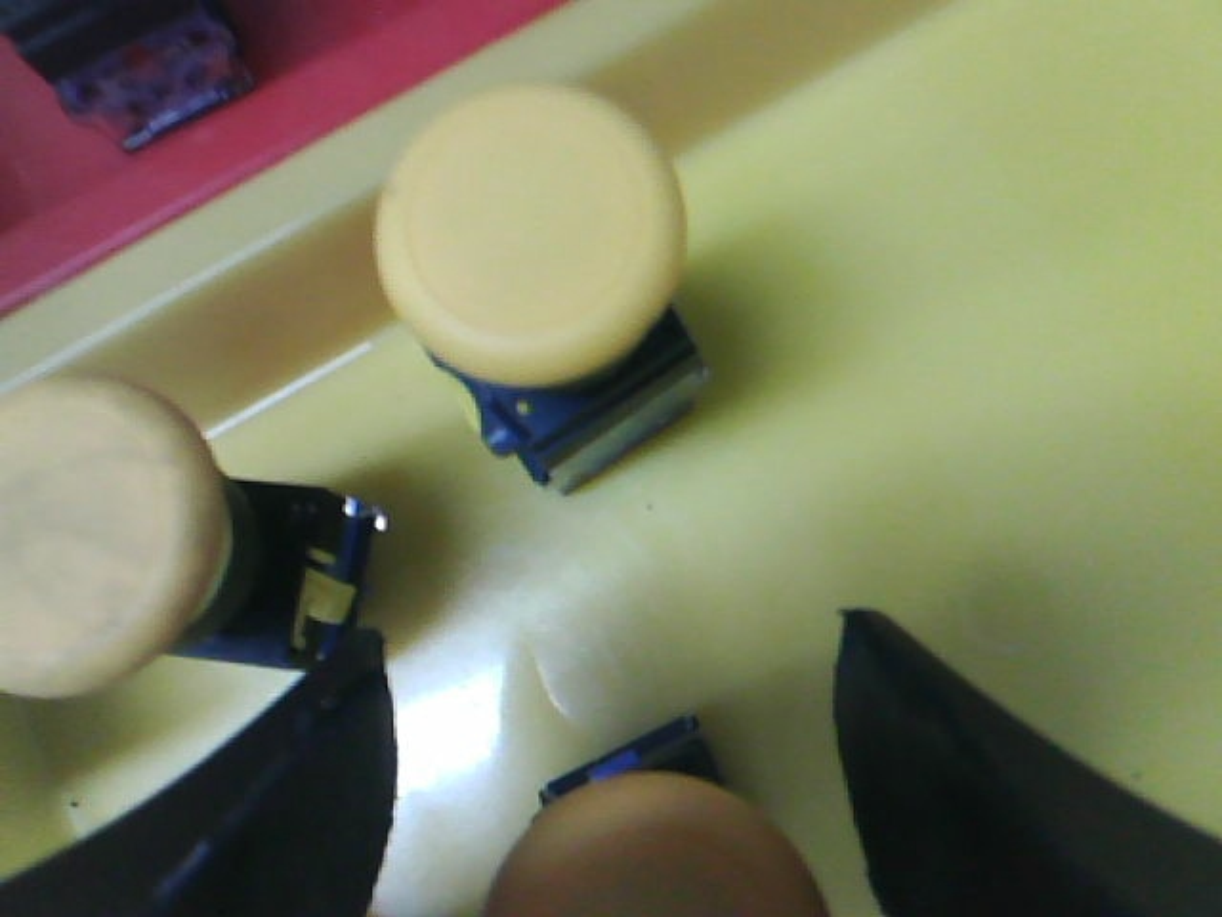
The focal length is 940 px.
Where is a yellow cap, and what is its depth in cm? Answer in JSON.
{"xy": [527, 234], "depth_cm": 11.6}
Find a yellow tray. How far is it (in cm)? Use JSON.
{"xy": [951, 291], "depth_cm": 19.1}
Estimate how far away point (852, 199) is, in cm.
19.7
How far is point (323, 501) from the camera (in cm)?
15.6
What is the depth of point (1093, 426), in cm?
18.1
